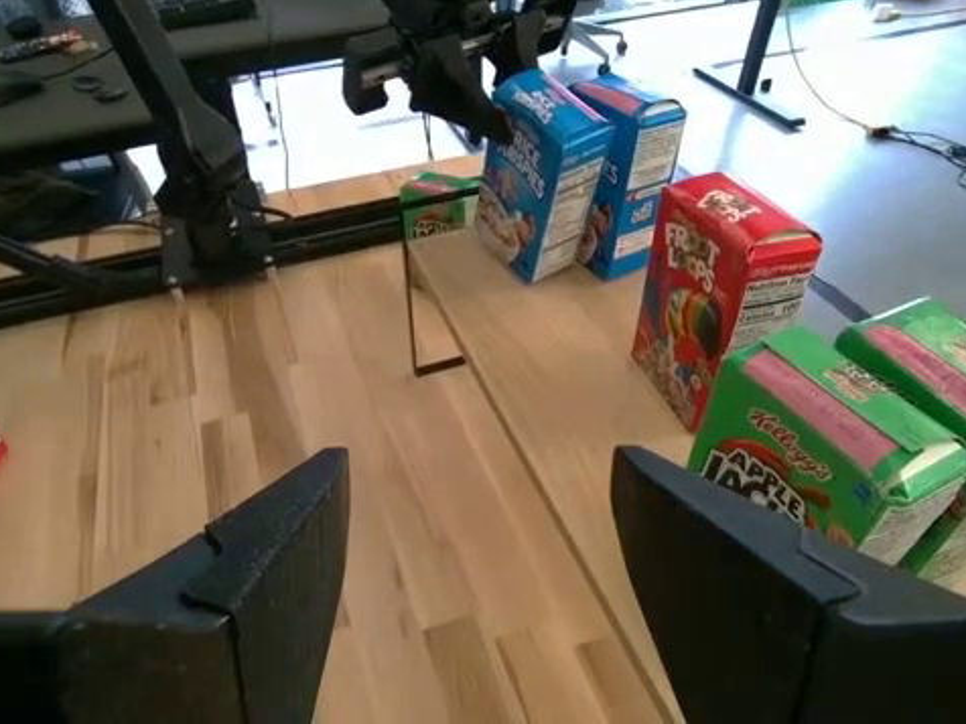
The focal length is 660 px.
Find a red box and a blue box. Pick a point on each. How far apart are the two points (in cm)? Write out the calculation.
Red box: pixel (735, 254), depth ≈ 30.2 cm
Blue box: pixel (542, 169), depth ≈ 40.7 cm
Difference in the image plane ≈ 9.9 cm
Depth difference = 40.7 − 30.2 = 10.5 cm
Total distance = √(difference in the image plane² + depth difference²) = √(9.9² + 10.5²) = 14.4 cm
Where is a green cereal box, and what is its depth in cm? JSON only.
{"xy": [812, 443], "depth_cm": 22.1}
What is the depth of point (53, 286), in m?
0.75
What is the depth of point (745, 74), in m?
3.13
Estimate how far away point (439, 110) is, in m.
0.45
